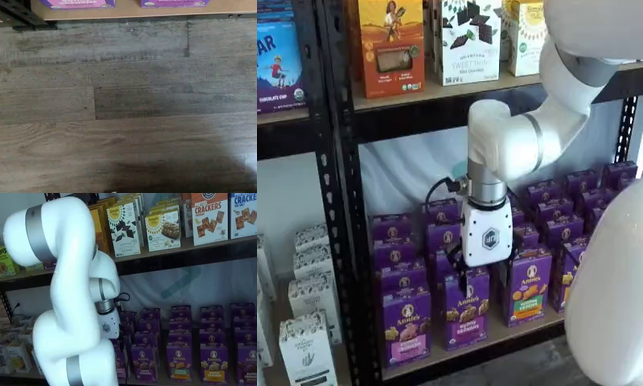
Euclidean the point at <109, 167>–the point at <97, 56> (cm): 27.8
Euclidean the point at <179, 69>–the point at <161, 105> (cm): 9.9
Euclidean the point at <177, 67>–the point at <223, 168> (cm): 27.6
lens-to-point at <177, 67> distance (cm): 59.6
